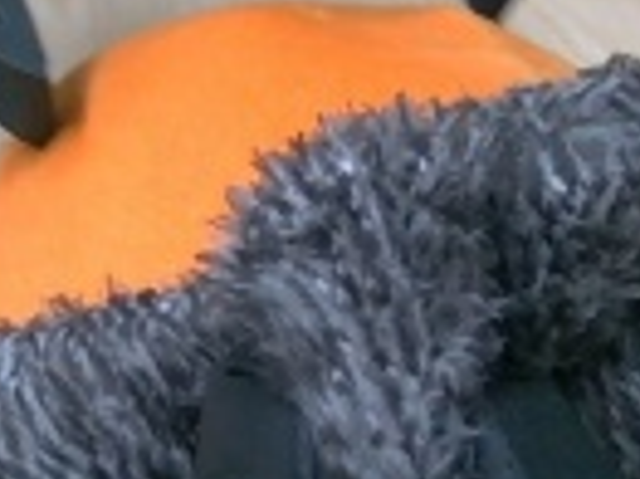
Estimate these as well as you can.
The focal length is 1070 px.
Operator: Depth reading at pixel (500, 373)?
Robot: 86 millimetres, roughly.
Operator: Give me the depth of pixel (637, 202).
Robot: Maybe 83 millimetres.
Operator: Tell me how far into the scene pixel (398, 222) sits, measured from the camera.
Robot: Estimated at 84 millimetres.
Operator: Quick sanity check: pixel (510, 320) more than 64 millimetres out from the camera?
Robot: yes
